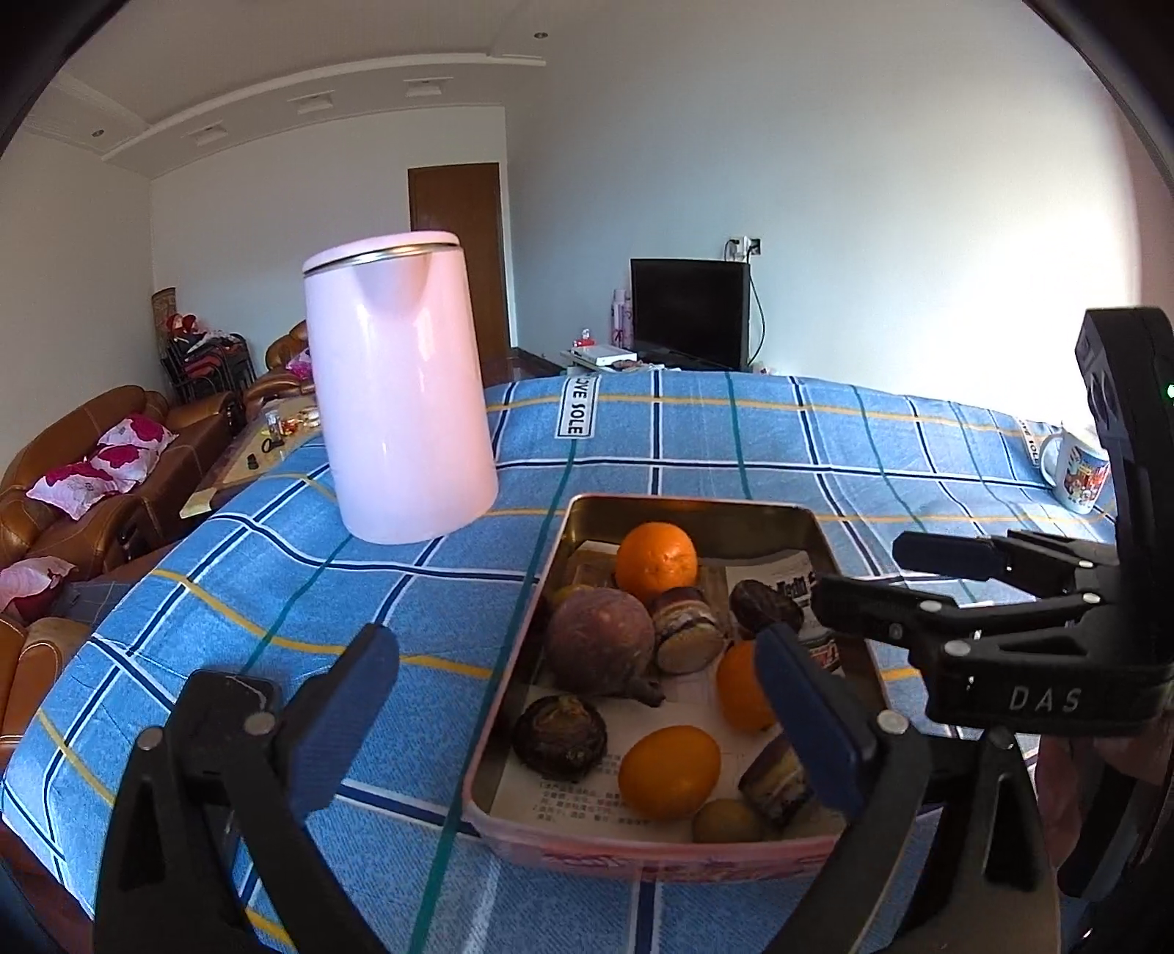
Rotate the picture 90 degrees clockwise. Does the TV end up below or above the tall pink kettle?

below

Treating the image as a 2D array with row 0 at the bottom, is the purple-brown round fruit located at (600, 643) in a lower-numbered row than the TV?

yes

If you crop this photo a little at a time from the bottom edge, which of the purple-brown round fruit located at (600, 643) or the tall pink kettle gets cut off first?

the purple-brown round fruit

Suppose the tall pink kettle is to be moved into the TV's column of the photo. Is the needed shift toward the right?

yes

